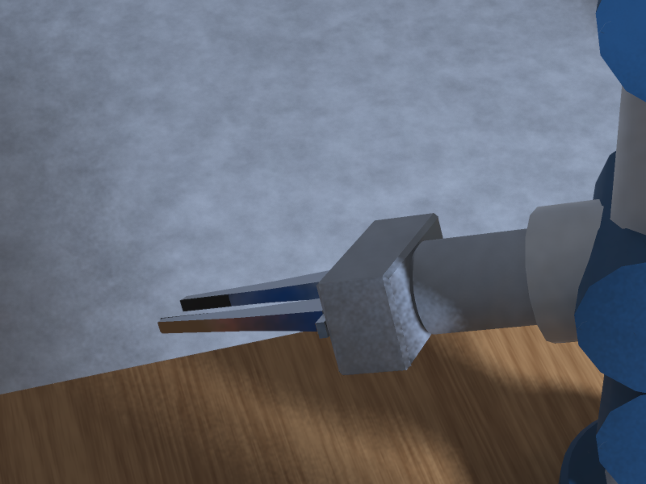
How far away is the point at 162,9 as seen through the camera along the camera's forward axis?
288.9 centimetres

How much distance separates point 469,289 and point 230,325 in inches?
5.66

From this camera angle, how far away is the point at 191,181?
2.522 m

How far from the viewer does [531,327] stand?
1.041 m

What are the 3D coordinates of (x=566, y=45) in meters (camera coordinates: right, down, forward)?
(0.447, -0.361, 2.803)

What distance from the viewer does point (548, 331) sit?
0.788 m

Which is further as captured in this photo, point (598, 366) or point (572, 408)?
point (572, 408)

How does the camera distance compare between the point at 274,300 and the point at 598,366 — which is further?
the point at 274,300

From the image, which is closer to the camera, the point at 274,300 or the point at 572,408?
the point at 274,300

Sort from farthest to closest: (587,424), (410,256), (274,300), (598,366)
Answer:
(587,424) > (274,300) > (410,256) > (598,366)

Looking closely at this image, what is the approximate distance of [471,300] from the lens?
0.801 m

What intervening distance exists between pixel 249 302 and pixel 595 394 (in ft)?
0.822

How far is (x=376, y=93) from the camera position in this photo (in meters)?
2.698

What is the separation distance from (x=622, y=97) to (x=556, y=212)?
95 mm

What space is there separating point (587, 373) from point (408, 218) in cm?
21.2

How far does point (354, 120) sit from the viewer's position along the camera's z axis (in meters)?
2.640

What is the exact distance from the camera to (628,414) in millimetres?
794

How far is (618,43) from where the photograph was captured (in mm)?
645

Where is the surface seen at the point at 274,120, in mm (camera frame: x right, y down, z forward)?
(-84, -210, 2640)

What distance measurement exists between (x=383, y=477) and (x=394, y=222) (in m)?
0.174

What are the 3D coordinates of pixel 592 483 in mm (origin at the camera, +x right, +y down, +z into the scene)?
(158, 142, 899)

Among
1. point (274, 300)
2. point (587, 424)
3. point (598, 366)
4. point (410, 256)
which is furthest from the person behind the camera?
point (587, 424)

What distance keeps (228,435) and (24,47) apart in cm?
194.9
